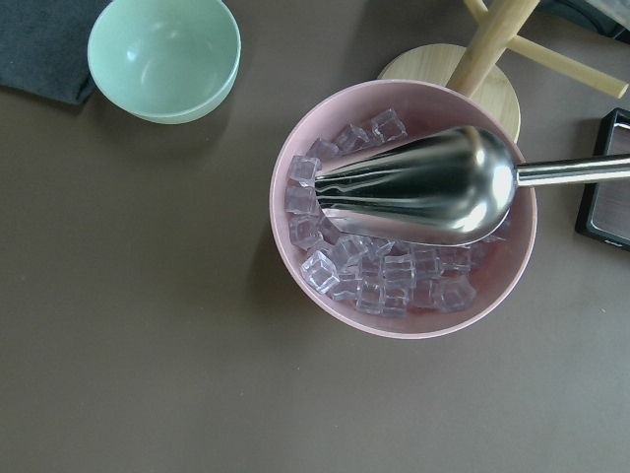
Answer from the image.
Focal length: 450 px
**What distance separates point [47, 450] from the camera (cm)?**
About 38.7 centimeters.

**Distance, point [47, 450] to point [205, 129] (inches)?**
About 12.5 inches.

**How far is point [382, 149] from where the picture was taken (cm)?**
About 36.0 centimeters.

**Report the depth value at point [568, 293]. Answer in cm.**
About 42.3 centimeters.

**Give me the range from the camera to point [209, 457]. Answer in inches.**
About 15.3 inches.

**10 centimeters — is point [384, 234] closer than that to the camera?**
No.

